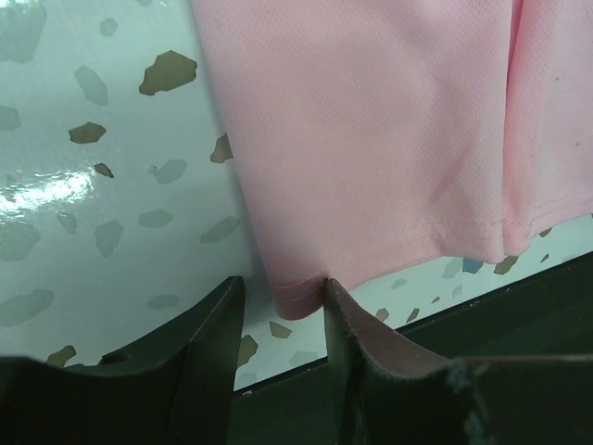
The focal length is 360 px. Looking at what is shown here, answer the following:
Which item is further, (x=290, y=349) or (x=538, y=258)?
(x=538, y=258)

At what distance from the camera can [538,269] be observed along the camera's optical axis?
214 millimetres

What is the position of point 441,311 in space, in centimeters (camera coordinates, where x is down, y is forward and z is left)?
(4.7, 19.9, -7.7)

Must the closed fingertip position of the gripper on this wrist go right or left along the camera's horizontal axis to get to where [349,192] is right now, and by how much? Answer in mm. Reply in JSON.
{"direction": "right", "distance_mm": 27}

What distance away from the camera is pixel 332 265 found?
0.499ft

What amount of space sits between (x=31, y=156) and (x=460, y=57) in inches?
5.82

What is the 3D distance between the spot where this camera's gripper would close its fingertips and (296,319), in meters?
0.018

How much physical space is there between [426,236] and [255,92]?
95 mm

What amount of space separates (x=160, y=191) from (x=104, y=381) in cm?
9.3

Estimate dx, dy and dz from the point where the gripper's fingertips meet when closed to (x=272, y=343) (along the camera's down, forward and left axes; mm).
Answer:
(31, 22, 6)

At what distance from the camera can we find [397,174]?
0.485 ft

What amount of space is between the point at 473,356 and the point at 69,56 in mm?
247

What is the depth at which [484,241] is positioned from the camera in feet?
0.485

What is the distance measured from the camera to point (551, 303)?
0.227 m

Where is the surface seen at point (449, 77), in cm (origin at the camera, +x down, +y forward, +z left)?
(-5.5, 13.3, -5.5)

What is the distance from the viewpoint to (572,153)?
174 millimetres

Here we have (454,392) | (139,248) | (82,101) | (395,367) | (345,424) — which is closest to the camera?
(454,392)

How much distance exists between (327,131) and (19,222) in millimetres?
108

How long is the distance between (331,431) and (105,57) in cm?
20.7

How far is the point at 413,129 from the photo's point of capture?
0.142 metres

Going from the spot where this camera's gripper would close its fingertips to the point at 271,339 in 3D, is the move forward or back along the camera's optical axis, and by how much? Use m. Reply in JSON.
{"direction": "forward", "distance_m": 0.020}

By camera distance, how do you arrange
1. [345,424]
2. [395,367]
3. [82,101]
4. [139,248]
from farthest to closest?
[139,248], [82,101], [345,424], [395,367]

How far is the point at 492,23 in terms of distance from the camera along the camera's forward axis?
12.7 centimetres

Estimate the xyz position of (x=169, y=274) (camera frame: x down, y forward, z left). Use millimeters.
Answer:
(19, 140, 52)

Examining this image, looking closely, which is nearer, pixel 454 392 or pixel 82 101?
pixel 454 392

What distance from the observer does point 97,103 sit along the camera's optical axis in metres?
0.110
